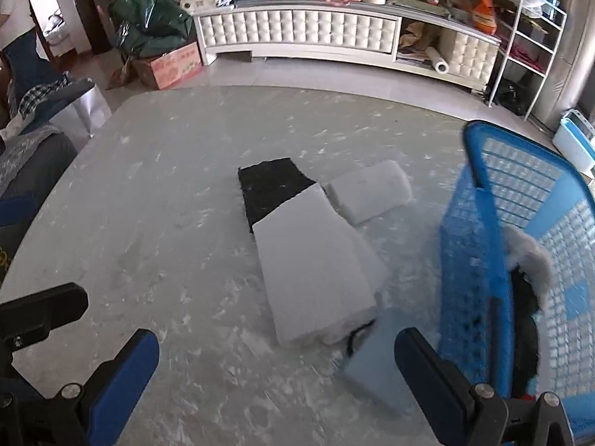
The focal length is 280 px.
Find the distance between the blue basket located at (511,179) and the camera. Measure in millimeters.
Depth: 198 millimeters.
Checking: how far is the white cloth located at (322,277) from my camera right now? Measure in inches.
Close to 8.6 inches.
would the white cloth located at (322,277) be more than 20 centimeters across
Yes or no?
no
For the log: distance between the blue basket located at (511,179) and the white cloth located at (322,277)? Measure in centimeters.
About 21.5 centimeters, straight-line.
